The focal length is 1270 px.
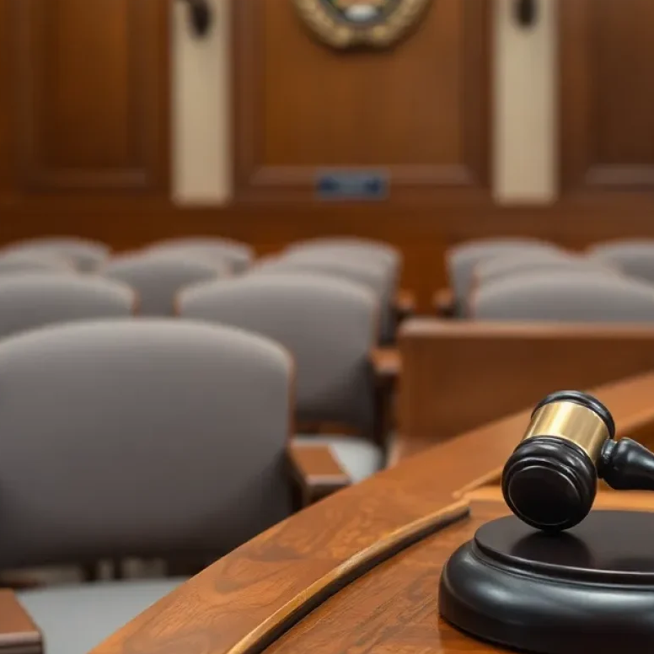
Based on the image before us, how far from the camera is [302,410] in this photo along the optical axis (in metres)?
3.03

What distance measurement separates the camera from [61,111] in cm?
771

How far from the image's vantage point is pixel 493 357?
2035mm

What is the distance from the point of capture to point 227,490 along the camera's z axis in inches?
76.1

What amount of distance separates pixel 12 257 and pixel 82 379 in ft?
9.51

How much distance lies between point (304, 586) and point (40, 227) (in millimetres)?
6784

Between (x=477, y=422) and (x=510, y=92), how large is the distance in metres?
5.71

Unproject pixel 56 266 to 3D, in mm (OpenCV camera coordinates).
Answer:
(-956, -213, 4499)

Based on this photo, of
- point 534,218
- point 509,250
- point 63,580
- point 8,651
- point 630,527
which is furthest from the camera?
point 534,218

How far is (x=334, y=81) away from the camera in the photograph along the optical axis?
760 centimetres

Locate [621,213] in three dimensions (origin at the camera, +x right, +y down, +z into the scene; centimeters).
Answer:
(162, -62, 694)

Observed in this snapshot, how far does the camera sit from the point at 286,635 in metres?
0.70

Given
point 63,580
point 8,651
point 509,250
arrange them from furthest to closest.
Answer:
1. point 509,250
2. point 63,580
3. point 8,651

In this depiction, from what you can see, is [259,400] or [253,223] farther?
[253,223]

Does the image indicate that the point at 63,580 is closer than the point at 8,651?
No

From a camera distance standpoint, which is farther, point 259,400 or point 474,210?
point 474,210

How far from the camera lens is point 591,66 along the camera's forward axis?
745 centimetres

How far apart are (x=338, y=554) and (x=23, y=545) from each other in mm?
1133

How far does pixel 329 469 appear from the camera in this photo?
72.3 inches

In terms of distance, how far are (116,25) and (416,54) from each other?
71.4 inches

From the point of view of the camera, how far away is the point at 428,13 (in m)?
7.52

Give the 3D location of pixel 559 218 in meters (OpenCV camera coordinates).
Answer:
(1.28, -0.60, 6.99)

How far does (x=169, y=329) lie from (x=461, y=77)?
5.78 meters
